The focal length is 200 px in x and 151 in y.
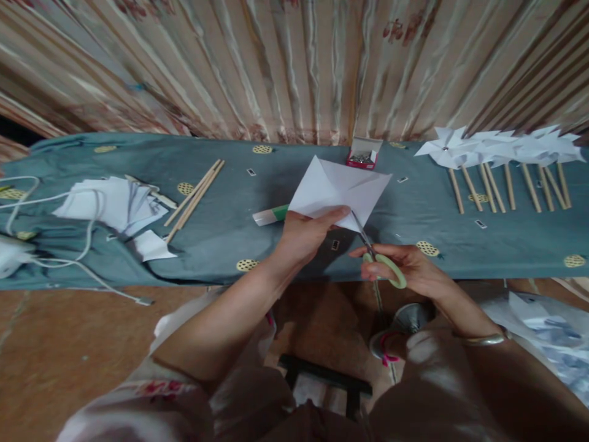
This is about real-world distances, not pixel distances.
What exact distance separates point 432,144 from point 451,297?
0.389 m

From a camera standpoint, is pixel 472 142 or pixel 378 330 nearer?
pixel 472 142

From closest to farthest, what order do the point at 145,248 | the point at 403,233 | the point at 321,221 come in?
the point at 321,221, the point at 403,233, the point at 145,248

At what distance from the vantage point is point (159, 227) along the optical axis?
0.372m

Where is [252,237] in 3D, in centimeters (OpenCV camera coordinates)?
(-6.6, 3.7, 33.8)

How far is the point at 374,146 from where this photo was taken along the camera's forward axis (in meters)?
0.358

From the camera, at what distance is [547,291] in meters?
0.617

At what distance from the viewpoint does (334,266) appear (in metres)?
0.300

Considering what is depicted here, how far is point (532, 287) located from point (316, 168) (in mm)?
1082

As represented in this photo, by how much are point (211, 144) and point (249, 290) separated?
0.408m

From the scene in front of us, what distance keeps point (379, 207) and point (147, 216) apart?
0.401 m

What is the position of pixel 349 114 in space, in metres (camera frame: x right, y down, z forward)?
(0.177, -0.445, 0.618)

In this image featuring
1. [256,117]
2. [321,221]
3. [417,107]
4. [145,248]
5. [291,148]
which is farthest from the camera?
[256,117]

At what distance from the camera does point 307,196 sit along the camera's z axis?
0.245 meters

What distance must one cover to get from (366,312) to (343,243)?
1.671 feet

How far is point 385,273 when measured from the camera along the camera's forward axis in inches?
7.91

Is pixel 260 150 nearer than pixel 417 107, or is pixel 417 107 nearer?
pixel 260 150

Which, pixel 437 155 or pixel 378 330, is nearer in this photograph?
pixel 437 155

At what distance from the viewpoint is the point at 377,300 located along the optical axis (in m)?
0.641

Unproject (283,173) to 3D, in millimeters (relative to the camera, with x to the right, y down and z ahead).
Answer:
(-19, -122, 396)

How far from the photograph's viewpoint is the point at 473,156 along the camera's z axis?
353mm

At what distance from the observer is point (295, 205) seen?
0.800ft

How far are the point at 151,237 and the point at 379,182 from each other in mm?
374
